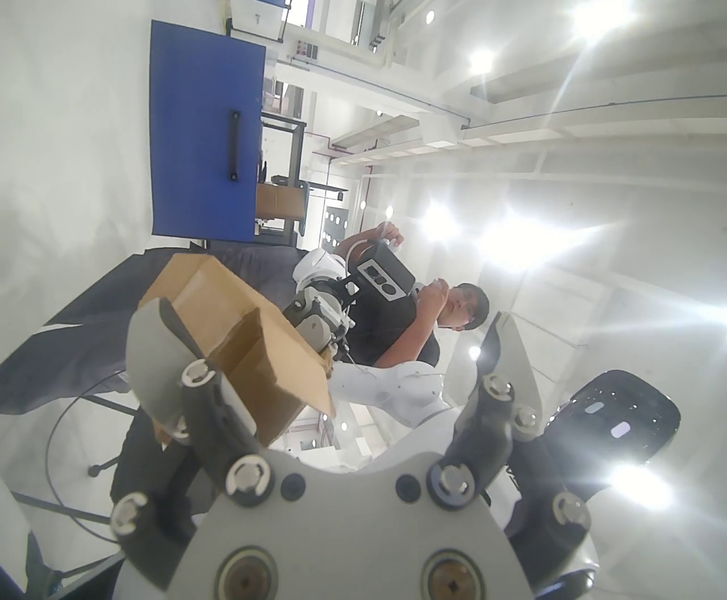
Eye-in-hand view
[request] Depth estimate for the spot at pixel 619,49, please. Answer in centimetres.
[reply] The spot at pixel 619,49 sits about 300.4 centimetres away.
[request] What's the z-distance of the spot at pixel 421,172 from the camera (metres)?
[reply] 6.438 metres.
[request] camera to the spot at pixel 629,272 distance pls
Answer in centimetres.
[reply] Roughly 361.2 centimetres from the viewpoint.
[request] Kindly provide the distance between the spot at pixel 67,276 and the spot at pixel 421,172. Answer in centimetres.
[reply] Straight line: 713.6 centimetres.
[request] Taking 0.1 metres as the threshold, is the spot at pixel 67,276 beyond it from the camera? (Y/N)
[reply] Y.
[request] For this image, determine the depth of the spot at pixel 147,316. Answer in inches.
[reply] It's about 3.4 inches away.
